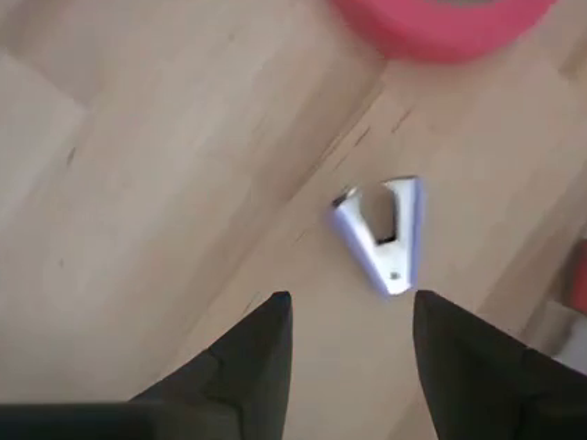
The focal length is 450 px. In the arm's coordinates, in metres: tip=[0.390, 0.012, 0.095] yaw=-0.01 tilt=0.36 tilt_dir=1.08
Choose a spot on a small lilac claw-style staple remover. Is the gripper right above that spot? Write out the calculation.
Small lilac claw-style staple remover: at (393, 263)
Going straight down, the gripper lands at: (299, 264)
Error right in the picture ≈ 0.043 m
Error up in the picture ≈ 0.001 m
Picture right, in the arm's axes = (cos(yaw), sin(yaw)) = (cos(-0.01), sin(-0.01)) = (1.000, -0.010)
Picture up, in the arm's axes = (-sin(yaw), cos(yaw)) = (0.010, 1.000)
Move = error right · picture right + error up · picture up = 0.043 · (1.000, -0.010) + 0.001 · (0.010, 1.000) = (0.043, 0.001) m
New position = tip + move = (0.390, 0.012) + (0.043, 0.001) = (0.433, 0.013) m
Length of the move = √(0.043² + 0.001²) = 0.043 m
Lined up (within 0.02 m)? 0.043 ≥ 0.02, so no
